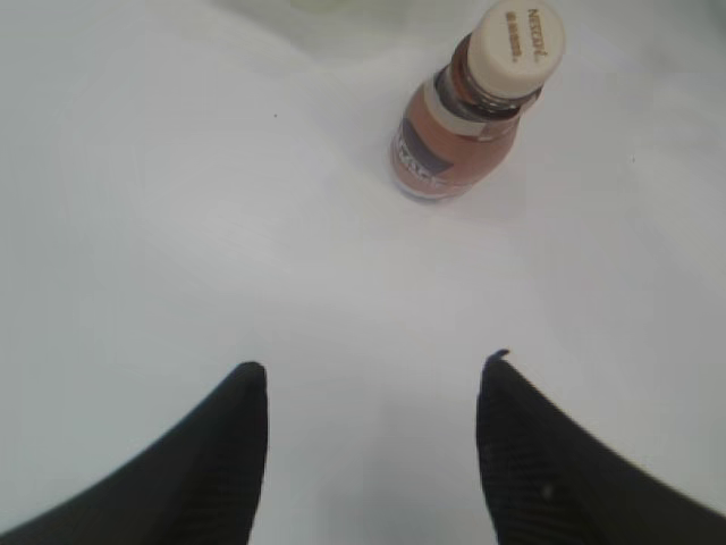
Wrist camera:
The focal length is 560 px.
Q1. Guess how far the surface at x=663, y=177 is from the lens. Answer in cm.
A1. Depth: 36.9 centimetres.

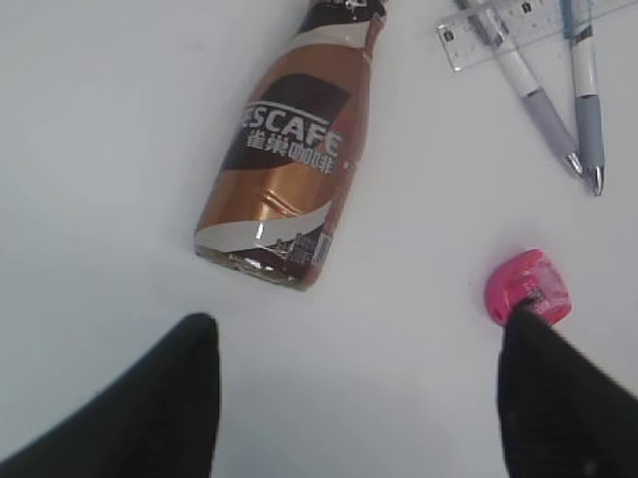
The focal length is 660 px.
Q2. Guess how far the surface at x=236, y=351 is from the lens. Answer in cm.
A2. Depth: 32.4 centimetres.

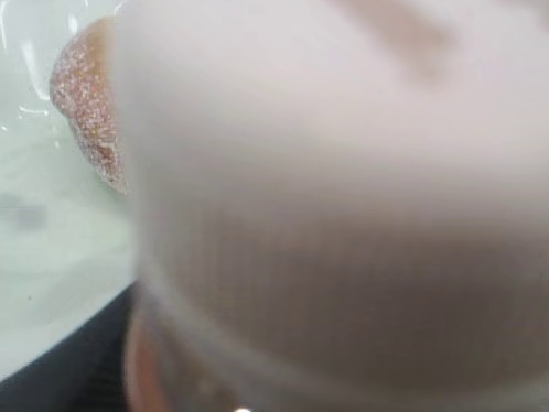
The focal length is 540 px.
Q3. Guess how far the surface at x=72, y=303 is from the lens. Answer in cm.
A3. Depth: 21.5 centimetres.

